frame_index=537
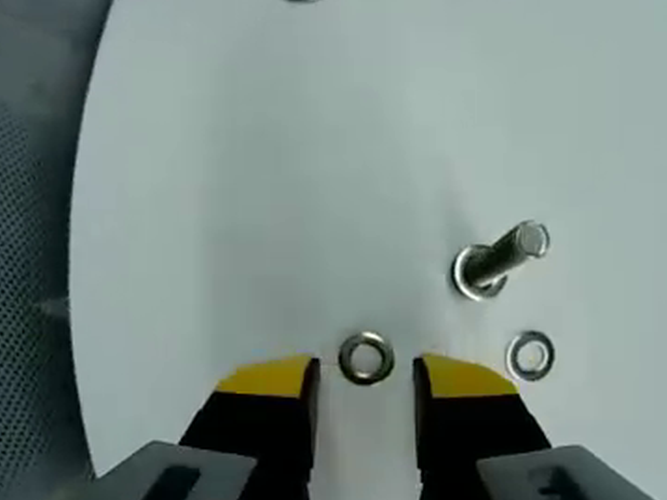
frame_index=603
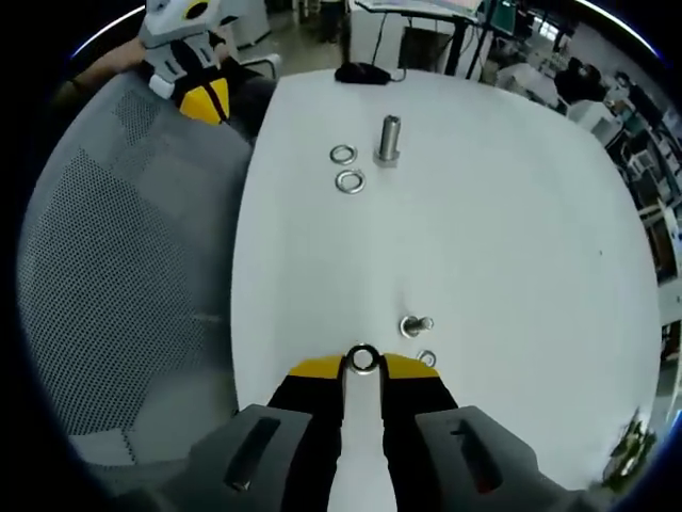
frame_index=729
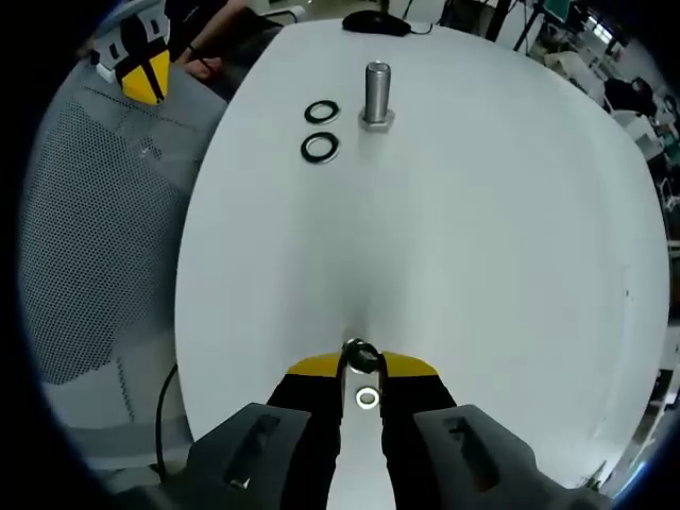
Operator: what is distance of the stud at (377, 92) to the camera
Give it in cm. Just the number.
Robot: 14.3
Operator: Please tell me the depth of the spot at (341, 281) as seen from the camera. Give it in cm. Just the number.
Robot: 16.6
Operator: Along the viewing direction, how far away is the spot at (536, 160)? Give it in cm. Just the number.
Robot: 17.8
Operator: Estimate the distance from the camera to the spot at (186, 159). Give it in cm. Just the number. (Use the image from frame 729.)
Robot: 19.1
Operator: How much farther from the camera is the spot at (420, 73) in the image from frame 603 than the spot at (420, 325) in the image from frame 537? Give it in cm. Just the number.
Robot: 25.0
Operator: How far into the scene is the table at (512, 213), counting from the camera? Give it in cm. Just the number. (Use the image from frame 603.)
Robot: 25.2
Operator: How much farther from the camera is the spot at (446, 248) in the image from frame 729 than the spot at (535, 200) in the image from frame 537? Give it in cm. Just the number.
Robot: 2.3
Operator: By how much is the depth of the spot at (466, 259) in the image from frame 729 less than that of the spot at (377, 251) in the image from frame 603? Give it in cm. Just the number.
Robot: 6.8
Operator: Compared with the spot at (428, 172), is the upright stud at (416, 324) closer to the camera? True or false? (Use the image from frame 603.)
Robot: true
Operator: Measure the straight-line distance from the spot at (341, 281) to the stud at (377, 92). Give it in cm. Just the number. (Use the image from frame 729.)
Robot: 15.1
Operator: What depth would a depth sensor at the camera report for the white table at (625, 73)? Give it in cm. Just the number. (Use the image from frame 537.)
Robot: 14.9
